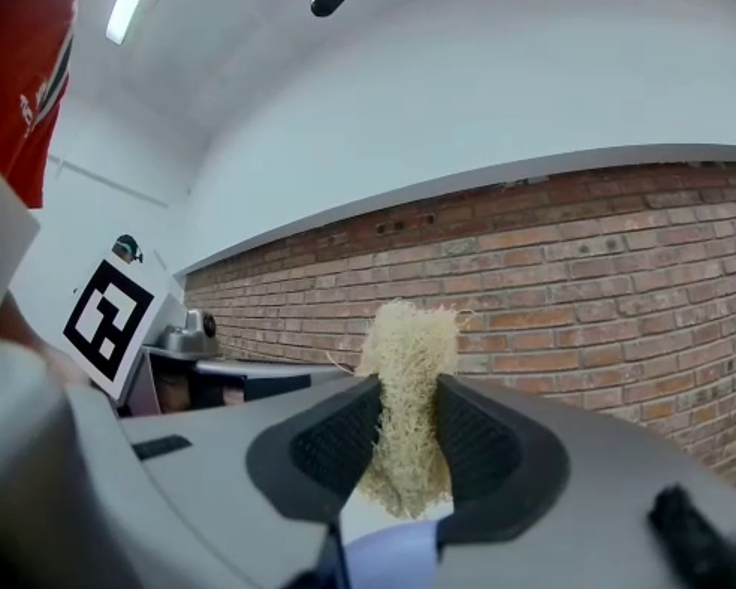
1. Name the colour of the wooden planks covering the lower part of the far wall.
It's reddish-brown brick, not wooden planks
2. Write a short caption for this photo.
Gripper holding a fibrous, pale yellow object
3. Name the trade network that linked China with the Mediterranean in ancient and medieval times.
It was the Silk Road.
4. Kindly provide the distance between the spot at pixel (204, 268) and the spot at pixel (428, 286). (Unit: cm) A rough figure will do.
202
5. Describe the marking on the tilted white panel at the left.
It has a black square border with a blocky black-and-white pattern inside, like a fiducial marker.
